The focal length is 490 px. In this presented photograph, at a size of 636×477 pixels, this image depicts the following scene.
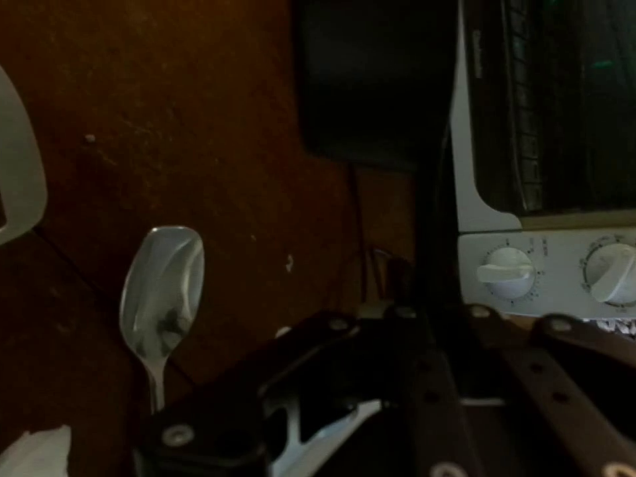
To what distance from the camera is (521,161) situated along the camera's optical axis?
371 millimetres

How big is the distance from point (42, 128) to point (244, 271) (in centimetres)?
12.0

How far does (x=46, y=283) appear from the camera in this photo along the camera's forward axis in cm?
20.2

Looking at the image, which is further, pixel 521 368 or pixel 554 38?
pixel 554 38

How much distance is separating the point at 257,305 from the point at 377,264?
0.115m

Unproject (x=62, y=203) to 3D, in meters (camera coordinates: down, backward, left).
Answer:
(-0.015, -0.208, 0.109)

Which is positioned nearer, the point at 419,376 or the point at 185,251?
the point at 419,376

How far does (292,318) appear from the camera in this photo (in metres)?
0.297

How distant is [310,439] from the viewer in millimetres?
113

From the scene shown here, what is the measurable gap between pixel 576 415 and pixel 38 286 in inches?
7.78

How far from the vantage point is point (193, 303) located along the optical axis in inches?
9.13

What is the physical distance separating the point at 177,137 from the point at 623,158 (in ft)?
0.940

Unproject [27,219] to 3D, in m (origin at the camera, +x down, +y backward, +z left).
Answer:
(-0.007, -0.170, 0.101)

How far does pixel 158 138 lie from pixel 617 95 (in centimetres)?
29.7

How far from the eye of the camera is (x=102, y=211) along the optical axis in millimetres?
220

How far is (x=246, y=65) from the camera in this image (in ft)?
0.930

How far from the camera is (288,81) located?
30.7cm

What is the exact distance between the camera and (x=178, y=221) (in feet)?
0.808

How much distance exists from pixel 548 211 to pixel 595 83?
0.093 m

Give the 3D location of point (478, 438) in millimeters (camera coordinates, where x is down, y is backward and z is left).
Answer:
(35, -85, -28)

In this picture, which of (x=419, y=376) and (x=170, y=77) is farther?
(x=170, y=77)

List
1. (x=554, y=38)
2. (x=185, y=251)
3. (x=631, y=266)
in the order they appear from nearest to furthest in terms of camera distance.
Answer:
1. (x=185, y=251)
2. (x=631, y=266)
3. (x=554, y=38)

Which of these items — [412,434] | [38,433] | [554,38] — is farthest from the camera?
[554,38]
